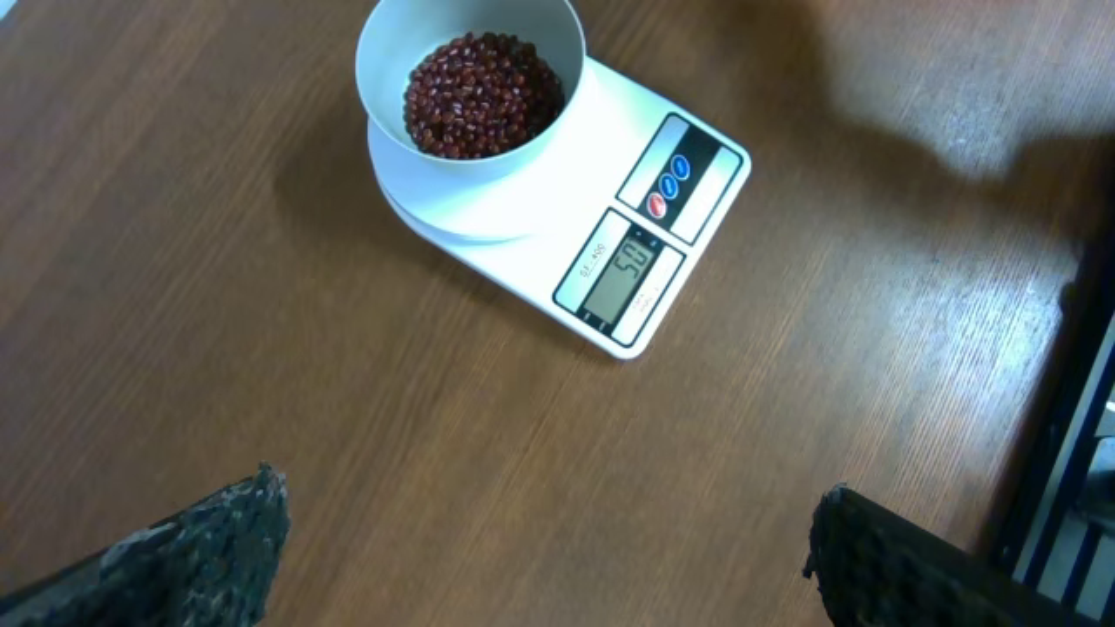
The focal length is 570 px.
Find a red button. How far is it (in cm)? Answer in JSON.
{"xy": [655, 202], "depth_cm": 34.3}
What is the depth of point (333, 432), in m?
0.343
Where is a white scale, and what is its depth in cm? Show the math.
Pixel: (586, 232)
Edges: (484, 273), (609, 70)
Size in pixels = √((609 − 484)² + (273 − 70)²) = 238 px
Real size ≈ 15.1 cm
Distance from the camera = focal length × real size / size in pixels = 570 × 15.1 / 238 = 36.2 cm
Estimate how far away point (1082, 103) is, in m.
0.368
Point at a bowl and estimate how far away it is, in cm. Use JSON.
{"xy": [412, 25], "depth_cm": 31.9}
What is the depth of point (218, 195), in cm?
37.7
